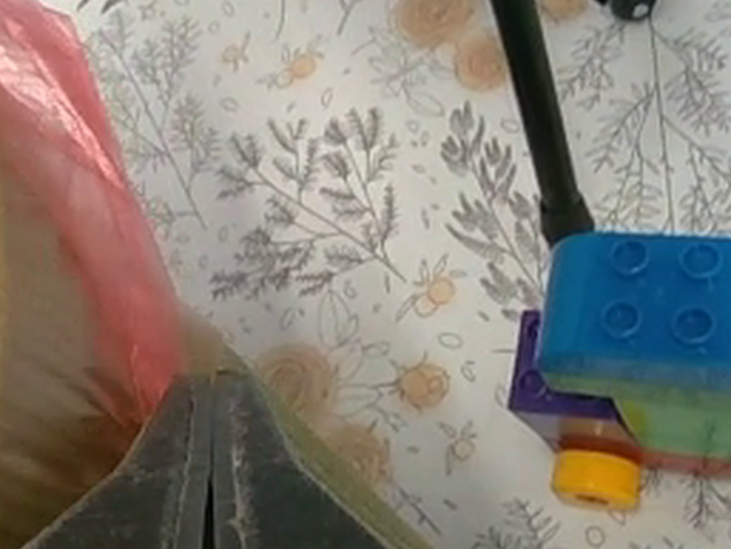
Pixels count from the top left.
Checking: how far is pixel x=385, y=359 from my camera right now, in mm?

438 millimetres

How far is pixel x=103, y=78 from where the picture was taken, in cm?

56 centimetres

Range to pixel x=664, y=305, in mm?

273 millimetres

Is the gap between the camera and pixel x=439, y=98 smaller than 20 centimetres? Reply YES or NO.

NO

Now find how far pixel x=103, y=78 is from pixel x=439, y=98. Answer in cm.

19 centimetres

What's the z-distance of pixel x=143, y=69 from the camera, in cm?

56 centimetres

